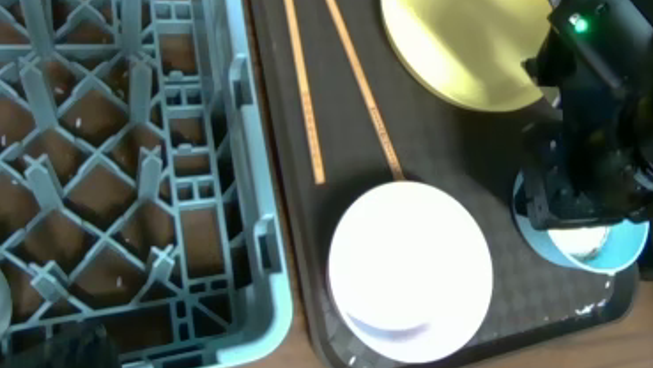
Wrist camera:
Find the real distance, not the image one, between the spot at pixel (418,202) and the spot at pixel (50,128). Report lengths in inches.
9.7
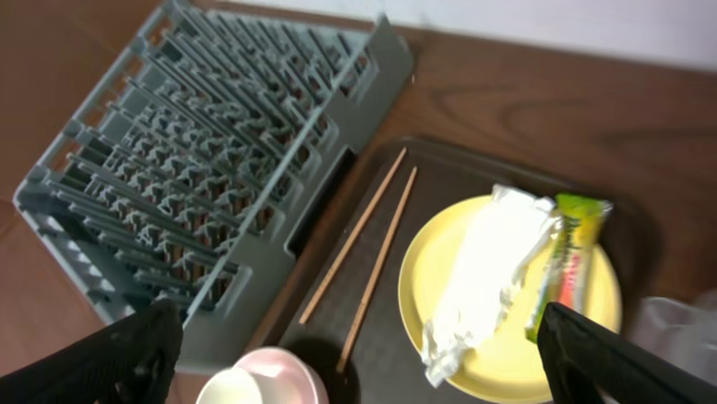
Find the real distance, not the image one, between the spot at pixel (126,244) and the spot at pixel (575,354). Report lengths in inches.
24.4
